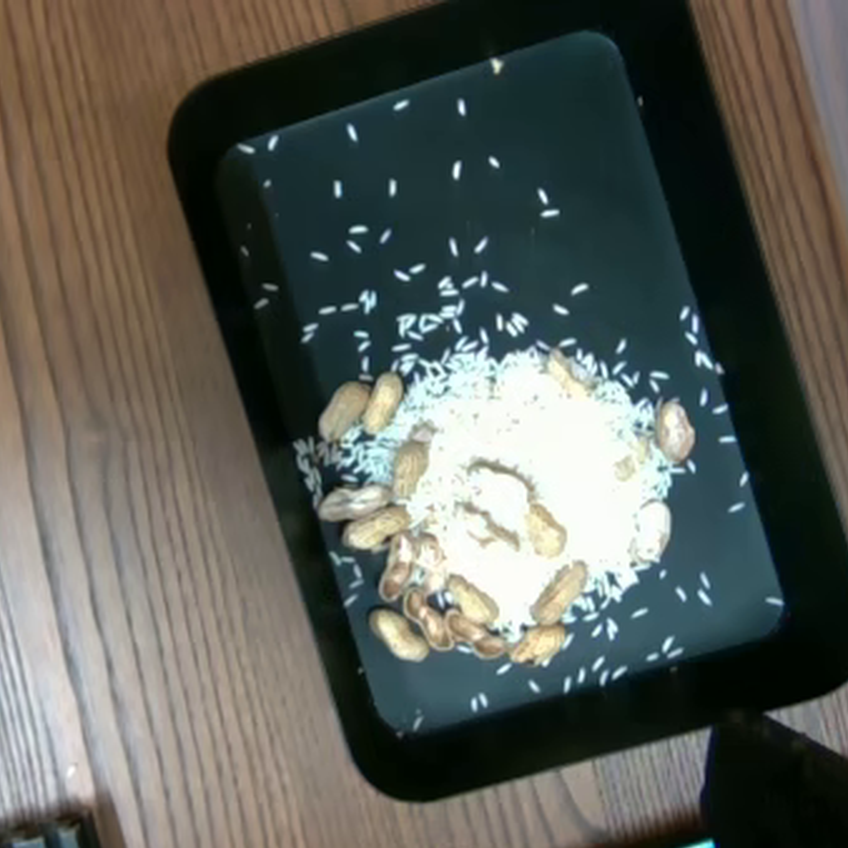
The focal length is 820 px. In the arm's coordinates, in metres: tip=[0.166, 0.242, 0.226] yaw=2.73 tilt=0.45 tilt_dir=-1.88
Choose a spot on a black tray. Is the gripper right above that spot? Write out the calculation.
Black tray: at (247, 151)
Spot straight below the gripper: (347, 532)
Offset right in the picture ≈ -0.041 m
Offset up in the picture ≈ 0.151 m
Picture right, in the arm's axes = (cos(yaw), sin(yaw)) = (cos(2.73), sin(2.73)) = (-0.916, 0.400)
Picture up, in the arm's axes = (-sin(yaw), cos(yaw)) = (-0.400, -0.916)
Move = offset right × picture right + offset up × picture up = -0.041 × (-0.916, 0.400) + 0.151 × (-0.400, -0.916) = (-0.023, -0.155) m
New position = tip + move = (0.166, 0.242) + (-0.023, -0.155) = (0.143, 0.087) m
Distance to move = √((-0.023)² + (-0.155)²) = 0.157 m
Lined up (within 0.02 m)? 0.157 ≥ 0.02, so no
